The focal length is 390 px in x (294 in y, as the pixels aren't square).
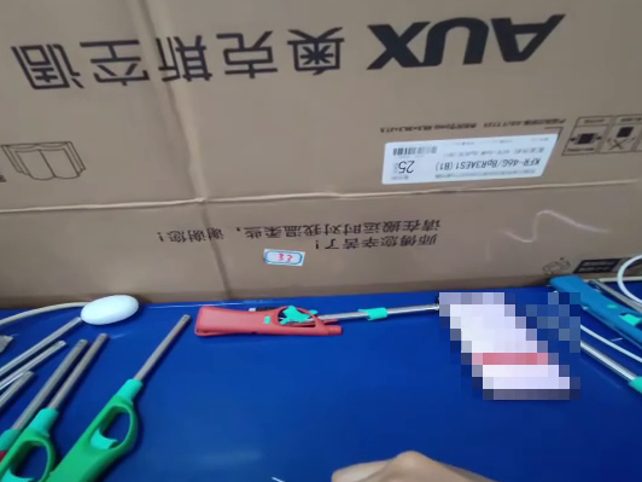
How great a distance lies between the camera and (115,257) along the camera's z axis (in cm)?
41.2

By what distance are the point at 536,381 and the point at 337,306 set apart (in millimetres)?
207

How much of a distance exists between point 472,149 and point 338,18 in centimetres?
16.7

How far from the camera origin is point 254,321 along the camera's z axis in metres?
0.394

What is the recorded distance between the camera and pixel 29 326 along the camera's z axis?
41.9cm

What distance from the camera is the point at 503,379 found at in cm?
34.4

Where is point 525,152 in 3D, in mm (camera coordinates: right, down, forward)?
(177, -99, 354)

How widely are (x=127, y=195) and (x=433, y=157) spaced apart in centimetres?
28.1

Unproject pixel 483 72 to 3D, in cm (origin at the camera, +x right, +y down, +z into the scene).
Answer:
(12.0, -16.4, 30.8)

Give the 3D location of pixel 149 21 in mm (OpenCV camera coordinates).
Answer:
(-118, -196, 278)

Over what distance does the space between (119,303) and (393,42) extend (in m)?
0.419

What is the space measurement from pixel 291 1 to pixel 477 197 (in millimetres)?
254

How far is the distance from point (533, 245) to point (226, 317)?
0.348 metres

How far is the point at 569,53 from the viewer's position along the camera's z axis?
0.301 metres

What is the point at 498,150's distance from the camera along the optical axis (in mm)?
351

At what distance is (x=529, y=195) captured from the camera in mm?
387

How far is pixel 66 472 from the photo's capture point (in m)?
0.246

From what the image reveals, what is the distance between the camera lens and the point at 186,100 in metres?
0.309
